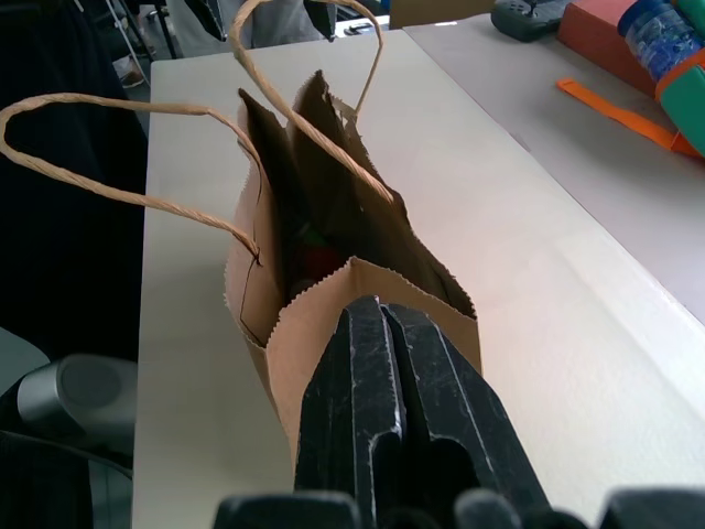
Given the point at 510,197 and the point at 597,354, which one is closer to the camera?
the point at 597,354

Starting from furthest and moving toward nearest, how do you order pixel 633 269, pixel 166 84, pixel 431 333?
pixel 166 84
pixel 633 269
pixel 431 333

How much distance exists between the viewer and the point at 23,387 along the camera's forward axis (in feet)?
1.35

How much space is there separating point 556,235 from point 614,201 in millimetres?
76

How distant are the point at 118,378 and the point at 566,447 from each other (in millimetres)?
407

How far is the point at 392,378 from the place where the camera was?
64 millimetres

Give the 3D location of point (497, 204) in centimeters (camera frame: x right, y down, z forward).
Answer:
(13.4, -5.6, 38.7)

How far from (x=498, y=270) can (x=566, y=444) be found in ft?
0.44

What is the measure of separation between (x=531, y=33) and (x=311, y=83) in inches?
22.06

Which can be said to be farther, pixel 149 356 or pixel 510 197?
pixel 510 197

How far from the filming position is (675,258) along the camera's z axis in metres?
0.33

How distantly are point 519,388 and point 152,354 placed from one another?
0.791 feet

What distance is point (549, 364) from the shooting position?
279 millimetres

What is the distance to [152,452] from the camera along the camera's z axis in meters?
0.25

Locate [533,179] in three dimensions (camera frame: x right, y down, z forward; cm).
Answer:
(17.6, -8.4, 40.8)

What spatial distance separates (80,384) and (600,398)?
0.45m

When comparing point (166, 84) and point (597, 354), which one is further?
point (166, 84)

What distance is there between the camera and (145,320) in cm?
31.6

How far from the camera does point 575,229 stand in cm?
35.9

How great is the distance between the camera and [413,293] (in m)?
0.15

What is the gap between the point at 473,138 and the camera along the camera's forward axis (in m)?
0.46

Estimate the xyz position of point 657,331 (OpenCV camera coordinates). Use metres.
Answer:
(0.208, 0.043, 0.289)

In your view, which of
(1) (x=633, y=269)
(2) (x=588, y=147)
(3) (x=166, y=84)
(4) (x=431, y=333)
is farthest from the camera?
(3) (x=166, y=84)
